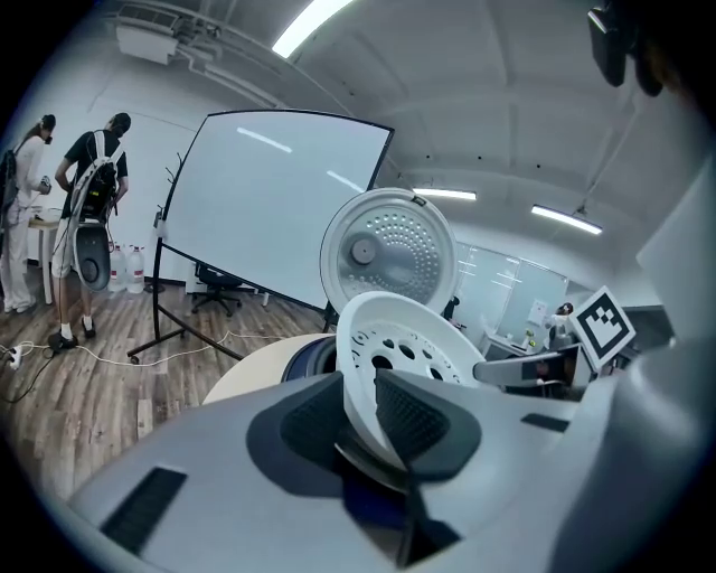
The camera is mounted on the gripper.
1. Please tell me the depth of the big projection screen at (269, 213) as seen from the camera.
64.9 centimetres
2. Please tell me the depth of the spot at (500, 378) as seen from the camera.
13.6 centimetres
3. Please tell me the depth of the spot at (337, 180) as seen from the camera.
62.6 centimetres
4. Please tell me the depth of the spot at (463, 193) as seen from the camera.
235.5 centimetres
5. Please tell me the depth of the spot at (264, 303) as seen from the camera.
237.3 centimetres
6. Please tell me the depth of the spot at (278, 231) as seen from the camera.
66.1 centimetres
